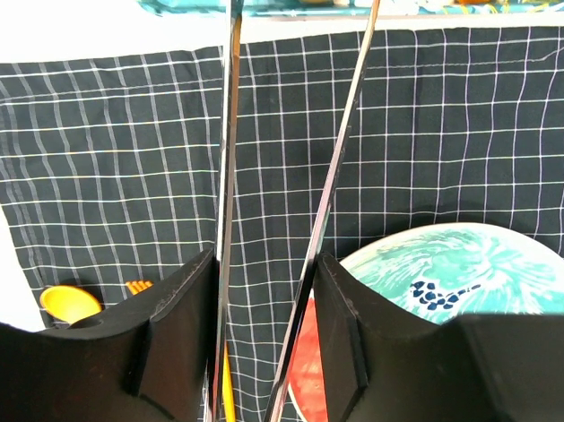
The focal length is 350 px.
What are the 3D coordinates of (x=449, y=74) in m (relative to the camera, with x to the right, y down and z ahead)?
(0.100, -0.081, 0.208)

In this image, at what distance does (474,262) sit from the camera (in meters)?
0.233

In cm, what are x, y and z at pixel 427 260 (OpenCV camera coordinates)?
(9.7, 3.3, 23.4)

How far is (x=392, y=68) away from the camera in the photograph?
0.209 m

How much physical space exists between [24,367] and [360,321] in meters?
0.058

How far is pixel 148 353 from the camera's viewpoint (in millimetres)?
71

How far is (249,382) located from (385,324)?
0.251 meters

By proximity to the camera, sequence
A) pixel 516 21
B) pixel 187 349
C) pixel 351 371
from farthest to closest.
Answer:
pixel 516 21, pixel 187 349, pixel 351 371

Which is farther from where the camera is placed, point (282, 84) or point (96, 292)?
point (96, 292)

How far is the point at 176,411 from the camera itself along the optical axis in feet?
0.295

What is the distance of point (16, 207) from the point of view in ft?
0.813

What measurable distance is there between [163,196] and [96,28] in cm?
10.9

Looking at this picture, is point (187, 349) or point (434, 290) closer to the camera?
point (187, 349)

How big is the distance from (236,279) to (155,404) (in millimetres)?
180

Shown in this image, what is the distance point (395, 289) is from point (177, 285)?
184 millimetres

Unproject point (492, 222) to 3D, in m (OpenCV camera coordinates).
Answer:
(0.139, 0.008, 0.229)

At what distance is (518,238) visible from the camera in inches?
8.50

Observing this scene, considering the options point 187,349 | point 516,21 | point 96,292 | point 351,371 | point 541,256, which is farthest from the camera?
point 96,292

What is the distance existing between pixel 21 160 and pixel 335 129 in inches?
8.41

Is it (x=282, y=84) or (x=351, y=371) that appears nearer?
(x=351, y=371)

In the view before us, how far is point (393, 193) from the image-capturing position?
231 millimetres

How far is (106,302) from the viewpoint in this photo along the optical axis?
0.270 meters

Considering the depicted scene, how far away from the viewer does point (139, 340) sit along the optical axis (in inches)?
2.66
